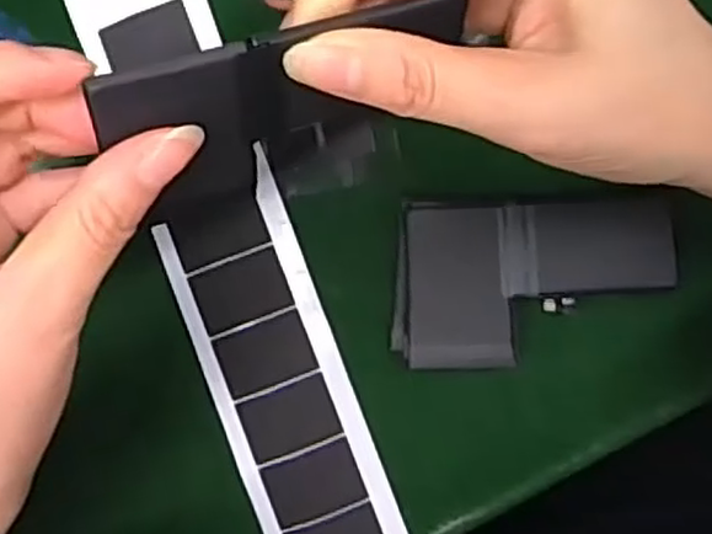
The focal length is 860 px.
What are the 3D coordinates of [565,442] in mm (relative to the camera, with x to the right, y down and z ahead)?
(77, 64, 323)

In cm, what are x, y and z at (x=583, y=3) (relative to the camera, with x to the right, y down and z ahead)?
(5.1, -6.0, 18.9)

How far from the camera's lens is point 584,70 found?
19.2 centimetres

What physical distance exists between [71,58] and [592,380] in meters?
0.22

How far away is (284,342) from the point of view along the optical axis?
0.32 metres

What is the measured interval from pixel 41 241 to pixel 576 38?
0.428 feet

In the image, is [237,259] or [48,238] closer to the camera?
[48,238]

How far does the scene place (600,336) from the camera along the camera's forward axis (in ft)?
1.04

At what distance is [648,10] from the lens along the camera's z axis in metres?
0.19

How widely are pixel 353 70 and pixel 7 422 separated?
0.11m

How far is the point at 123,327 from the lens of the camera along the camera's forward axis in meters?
0.33

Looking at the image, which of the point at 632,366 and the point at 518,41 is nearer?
the point at 518,41

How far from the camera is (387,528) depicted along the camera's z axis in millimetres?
323

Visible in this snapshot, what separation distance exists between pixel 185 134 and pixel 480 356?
0.500 feet

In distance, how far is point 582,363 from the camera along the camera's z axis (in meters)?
0.32

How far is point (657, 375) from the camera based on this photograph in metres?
0.32

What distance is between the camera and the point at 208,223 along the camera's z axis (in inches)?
12.63

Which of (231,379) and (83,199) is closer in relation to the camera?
(83,199)

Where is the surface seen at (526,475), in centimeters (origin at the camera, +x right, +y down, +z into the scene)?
(6.3, 7.6, 32.5)

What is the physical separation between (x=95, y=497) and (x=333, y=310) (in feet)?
0.38
